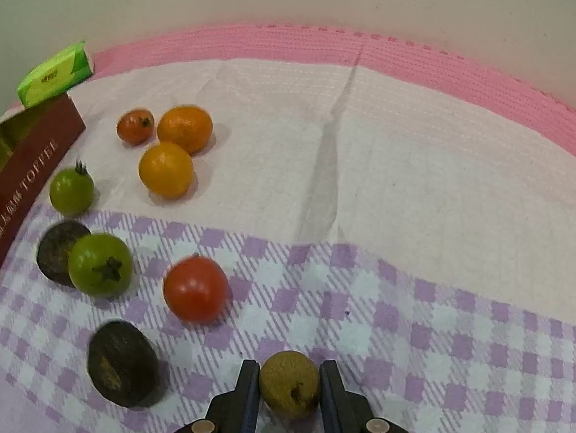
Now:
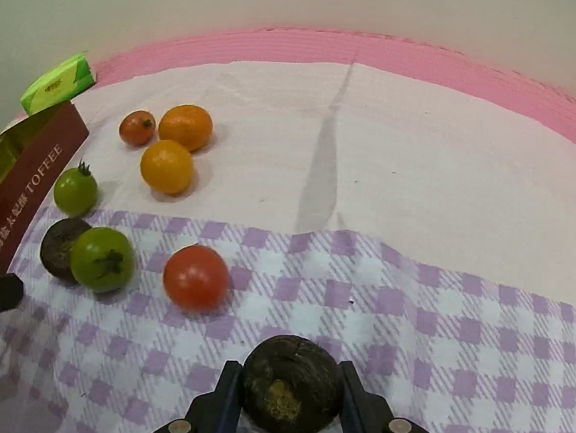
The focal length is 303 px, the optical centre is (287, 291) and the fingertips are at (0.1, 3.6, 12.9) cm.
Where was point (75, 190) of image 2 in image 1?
[72, 190]
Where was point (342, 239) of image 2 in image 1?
[341, 251]
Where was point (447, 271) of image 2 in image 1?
[443, 287]
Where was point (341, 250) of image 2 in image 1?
[340, 262]
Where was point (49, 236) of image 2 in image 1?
[45, 239]
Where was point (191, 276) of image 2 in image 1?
[191, 288]
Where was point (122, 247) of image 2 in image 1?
[121, 254]
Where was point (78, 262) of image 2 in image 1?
[76, 267]
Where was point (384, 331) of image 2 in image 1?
[380, 345]
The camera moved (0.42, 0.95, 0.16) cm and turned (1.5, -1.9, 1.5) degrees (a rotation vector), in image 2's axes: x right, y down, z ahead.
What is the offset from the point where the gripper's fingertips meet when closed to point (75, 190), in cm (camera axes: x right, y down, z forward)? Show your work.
Match in image 1: (72, 190)
Lens distortion: too large to triangulate
Estimated depth ≈ 16.5 cm
Right of the camera ≈ -14.8 cm
Down from the camera ≈ -7.0 cm
Offset = (right, down, depth) - fingertips = (-14.8, -7.0, 16.5) - (0.1, 3.6, 12.9) = (-14.9, -10.6, 3.6) cm
Between the fingers? no
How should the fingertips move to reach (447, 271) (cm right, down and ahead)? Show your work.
Match in image 1: (443, 287)
Lens distortion: large, but it mostly cancels out here
Without the rotation = (443, 287) rotated by (-1.5, 1.9, -1.5) degrees = (456, 291)
Disparity in y = 291 - 271 = 20 px
Pixels from centre = 291 - 291 = 0 px
Depth = (focal length · move down - pixels from centre · move ahead) / disparity = (303 · 0.95 - 0 · 0.16) / 20 = (287.85 - 0) / 20 = 287.85 / 20 = 14.4 cm
Right of the camera ≈ 8.5 cm
Down from the camera ≈ -1.0 cm
Offset = (right, down, depth) - fingertips = (8.5, -1.0, 14.4) - (0.1, 3.6, 12.9) = (8.4, -4.6, 1.5) cm
Between the fingers? no
